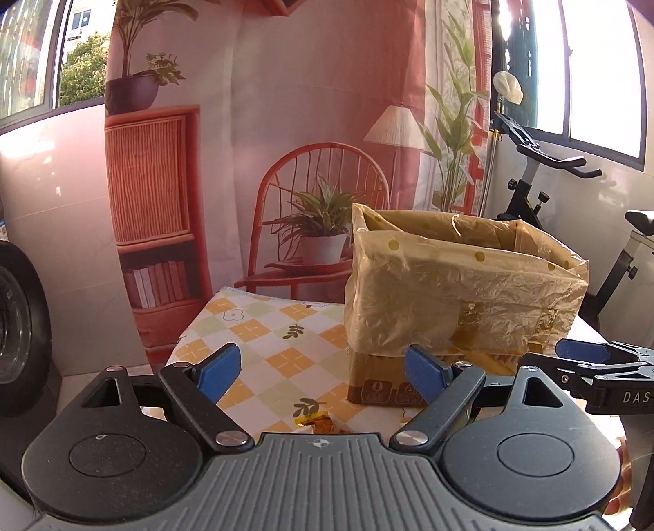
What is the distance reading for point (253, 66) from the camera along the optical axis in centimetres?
54.5

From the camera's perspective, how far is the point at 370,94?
701 millimetres

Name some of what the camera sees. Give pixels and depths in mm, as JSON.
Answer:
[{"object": "small gold-wrapped candy", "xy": [313, 421], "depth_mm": 343}, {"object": "cardboard box", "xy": [384, 388], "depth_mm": 356}, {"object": "checked tablecloth", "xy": [262, 327], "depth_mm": 534}]

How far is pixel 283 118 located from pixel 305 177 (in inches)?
6.20

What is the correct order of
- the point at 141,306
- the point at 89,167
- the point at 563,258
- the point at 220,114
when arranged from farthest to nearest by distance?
the point at 89,167 → the point at 141,306 → the point at 220,114 → the point at 563,258

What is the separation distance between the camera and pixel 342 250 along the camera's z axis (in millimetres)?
863

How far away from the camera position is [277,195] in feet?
2.34

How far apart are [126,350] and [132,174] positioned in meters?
0.78

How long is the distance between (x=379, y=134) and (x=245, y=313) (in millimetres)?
587

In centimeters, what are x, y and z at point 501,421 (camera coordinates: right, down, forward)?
(4.5, 3.6, 6.0)

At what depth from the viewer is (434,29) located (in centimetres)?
68.7

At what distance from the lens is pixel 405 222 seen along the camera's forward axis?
46.4cm

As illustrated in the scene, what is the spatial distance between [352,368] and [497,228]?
0.33 meters

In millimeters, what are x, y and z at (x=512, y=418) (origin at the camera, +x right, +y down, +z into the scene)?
(49, 36, 61)

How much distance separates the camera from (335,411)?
36.8 centimetres

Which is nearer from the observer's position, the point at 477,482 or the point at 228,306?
the point at 477,482

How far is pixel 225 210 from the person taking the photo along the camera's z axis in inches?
26.19

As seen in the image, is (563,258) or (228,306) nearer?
(563,258)
